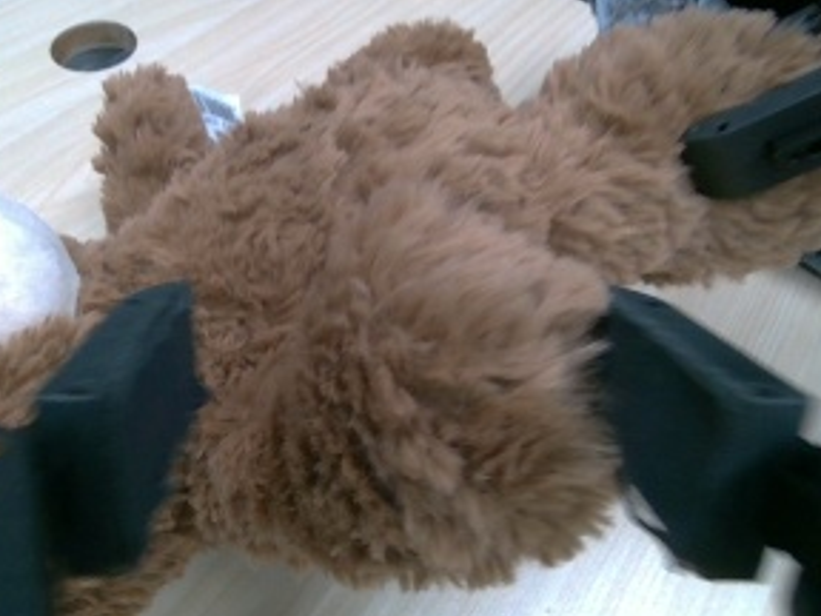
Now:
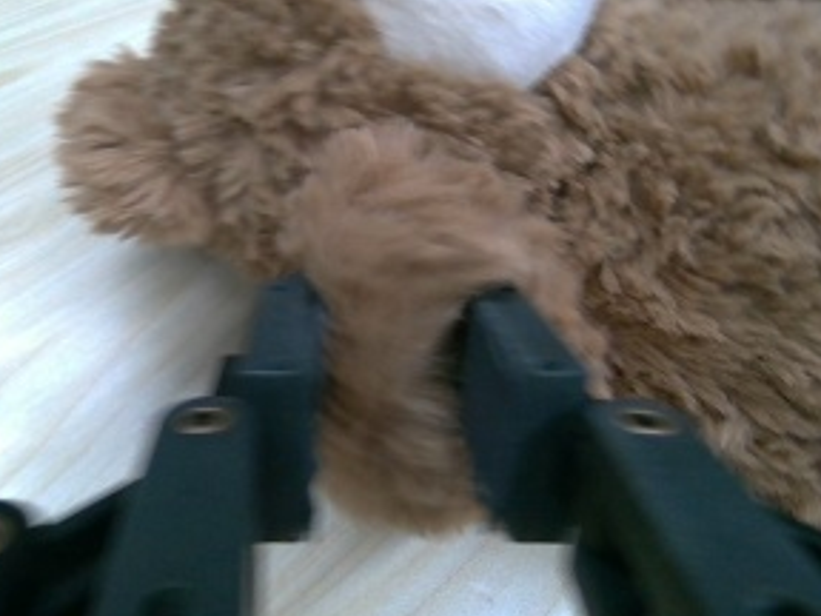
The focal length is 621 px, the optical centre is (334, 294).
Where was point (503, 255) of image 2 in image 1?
out of view
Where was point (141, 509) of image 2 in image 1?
on the gripper
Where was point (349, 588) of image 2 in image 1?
out of view
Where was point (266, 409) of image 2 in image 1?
on the gripper
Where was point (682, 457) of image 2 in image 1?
on the gripper
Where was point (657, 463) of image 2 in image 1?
on the gripper
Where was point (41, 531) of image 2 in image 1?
on the gripper
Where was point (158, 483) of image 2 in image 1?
on the gripper
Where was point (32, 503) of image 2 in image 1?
out of view
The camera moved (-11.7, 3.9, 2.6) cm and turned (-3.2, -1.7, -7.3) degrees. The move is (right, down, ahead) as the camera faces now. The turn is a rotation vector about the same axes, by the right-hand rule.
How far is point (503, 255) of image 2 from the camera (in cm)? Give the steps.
Same point in image 1: out of view, so can't triangulate
Depth ≈ 9.9 cm
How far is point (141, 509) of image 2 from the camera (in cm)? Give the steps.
Same point in image 1: it moves with the camera, so can't triangulate
Depth ≈ 5.8 cm
